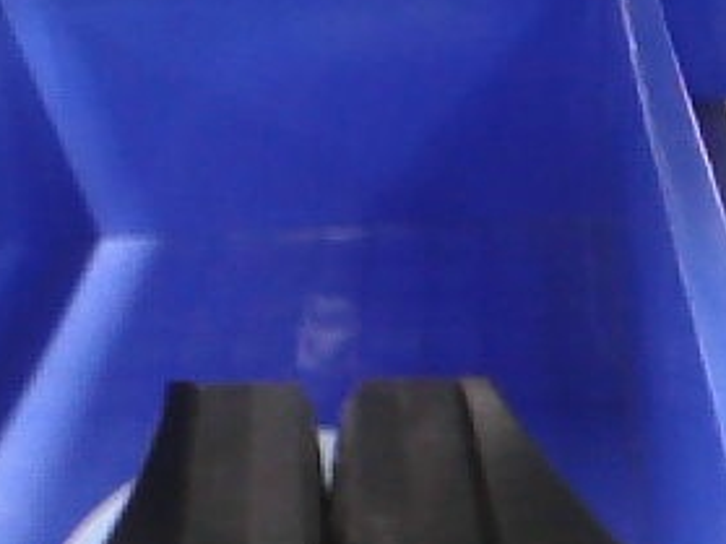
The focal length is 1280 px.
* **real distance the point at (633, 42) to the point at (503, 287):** 18.4 centimeters
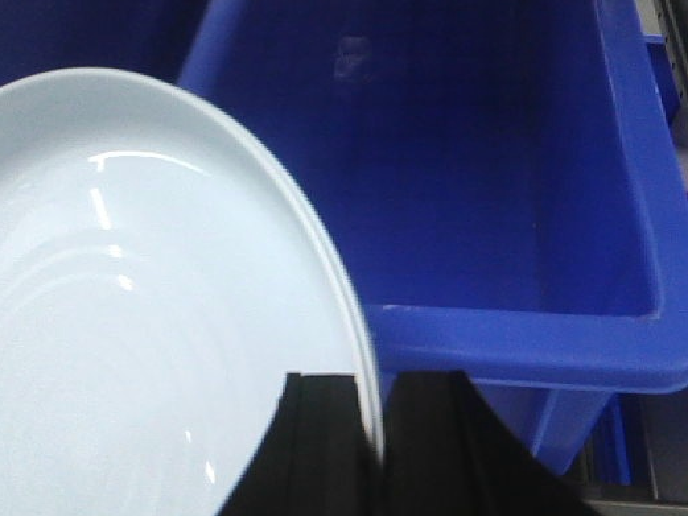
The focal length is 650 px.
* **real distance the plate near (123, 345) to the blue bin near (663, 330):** 14.7 centimeters
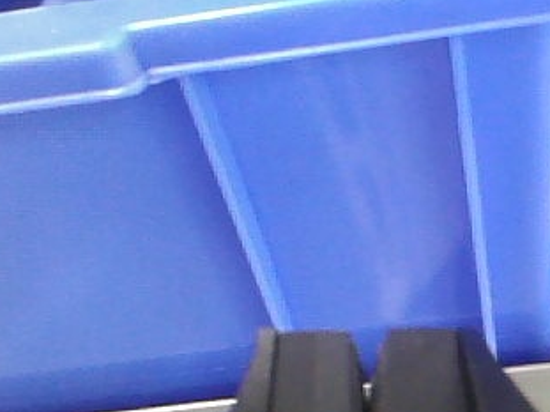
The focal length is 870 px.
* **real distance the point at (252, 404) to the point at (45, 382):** 23.1 centimeters
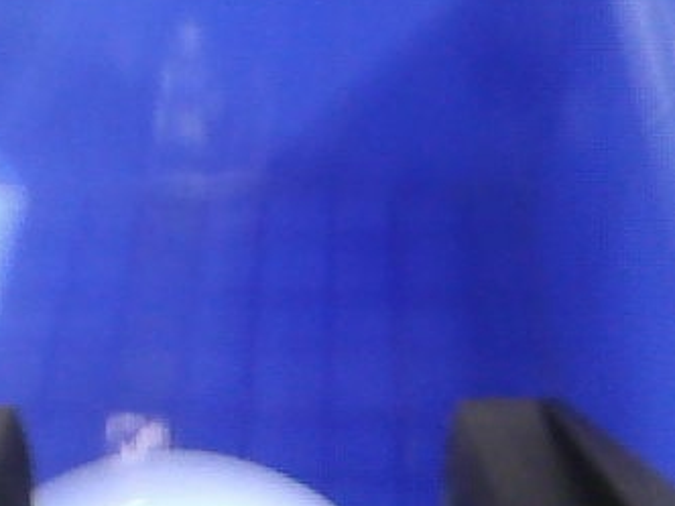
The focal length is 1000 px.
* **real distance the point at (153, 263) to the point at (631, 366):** 25.0 centimeters
